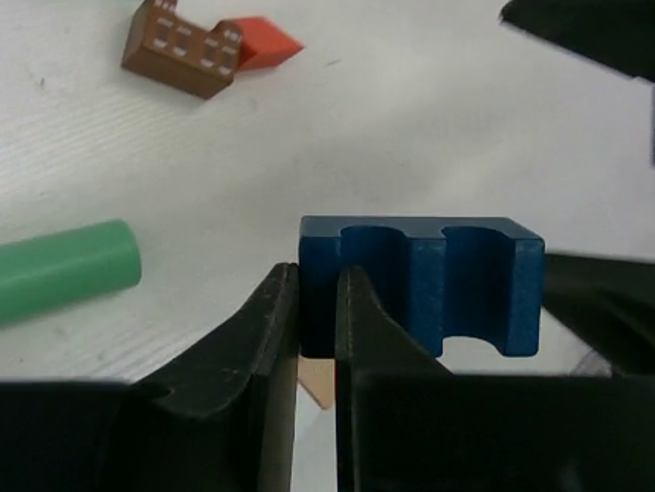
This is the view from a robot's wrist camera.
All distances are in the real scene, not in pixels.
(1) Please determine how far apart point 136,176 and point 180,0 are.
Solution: 9.6 cm
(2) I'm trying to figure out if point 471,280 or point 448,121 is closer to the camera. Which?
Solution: point 471,280
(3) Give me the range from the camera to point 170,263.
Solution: 28.4 cm
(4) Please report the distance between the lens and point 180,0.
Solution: 29.9 cm
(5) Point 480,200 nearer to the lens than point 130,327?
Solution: no
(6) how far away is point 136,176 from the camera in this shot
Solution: 27.9 cm
